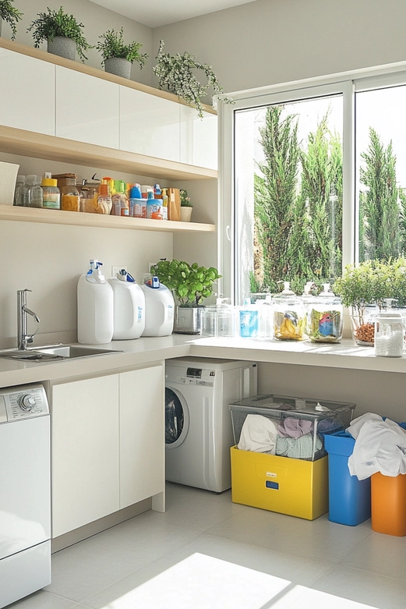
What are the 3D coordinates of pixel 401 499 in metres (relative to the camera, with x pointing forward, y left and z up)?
(3.12, -0.92, -0.90)

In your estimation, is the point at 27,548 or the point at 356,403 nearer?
the point at 27,548

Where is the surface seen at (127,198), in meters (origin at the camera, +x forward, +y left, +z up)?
(3.79, 0.44, 0.61)

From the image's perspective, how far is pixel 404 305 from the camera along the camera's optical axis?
3638 mm

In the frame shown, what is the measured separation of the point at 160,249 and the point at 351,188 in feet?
4.32

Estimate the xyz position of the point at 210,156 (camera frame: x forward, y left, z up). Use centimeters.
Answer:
(420, -4, 95)

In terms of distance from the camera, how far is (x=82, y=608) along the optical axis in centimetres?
248

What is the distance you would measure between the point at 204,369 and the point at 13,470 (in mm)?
1352

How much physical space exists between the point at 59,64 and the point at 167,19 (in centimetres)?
139

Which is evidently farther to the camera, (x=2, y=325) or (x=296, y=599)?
(x=2, y=325)

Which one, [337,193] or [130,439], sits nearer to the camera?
[130,439]

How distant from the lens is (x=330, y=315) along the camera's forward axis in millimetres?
3556

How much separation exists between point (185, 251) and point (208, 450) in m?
1.42

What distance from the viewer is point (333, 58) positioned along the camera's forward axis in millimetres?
3753

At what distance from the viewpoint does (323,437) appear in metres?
3.36

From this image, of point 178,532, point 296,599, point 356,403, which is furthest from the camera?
point 356,403

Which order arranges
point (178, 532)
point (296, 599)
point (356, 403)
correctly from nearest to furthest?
point (296, 599) < point (178, 532) < point (356, 403)

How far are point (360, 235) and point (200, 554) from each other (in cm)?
195

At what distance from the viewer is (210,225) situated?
13.9ft

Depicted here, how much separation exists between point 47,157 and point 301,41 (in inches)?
64.7

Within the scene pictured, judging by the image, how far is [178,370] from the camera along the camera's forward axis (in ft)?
12.2

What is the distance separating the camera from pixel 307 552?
2.95 m

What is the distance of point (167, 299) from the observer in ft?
12.9
